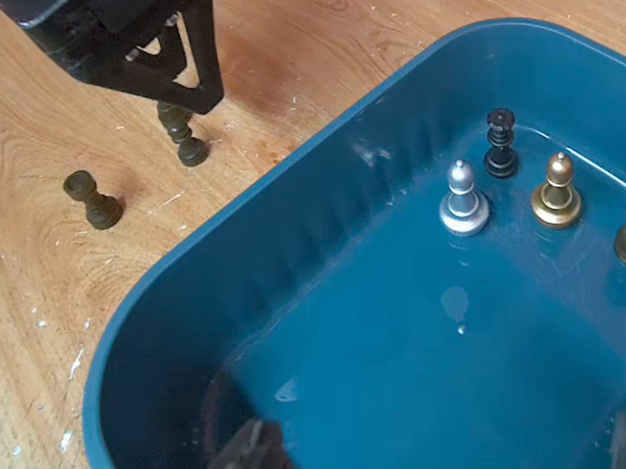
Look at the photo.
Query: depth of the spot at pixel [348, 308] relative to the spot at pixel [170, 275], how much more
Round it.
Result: 4 centimeters.
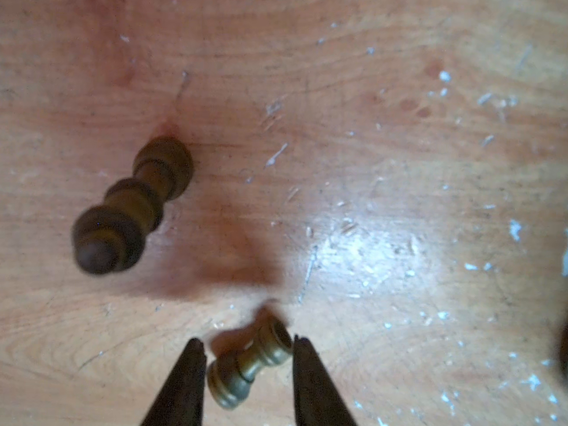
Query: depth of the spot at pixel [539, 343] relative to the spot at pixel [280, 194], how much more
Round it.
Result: 4 centimeters.
